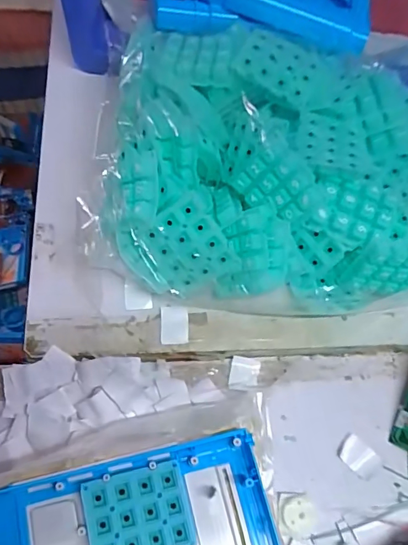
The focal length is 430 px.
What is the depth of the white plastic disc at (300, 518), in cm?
28.7
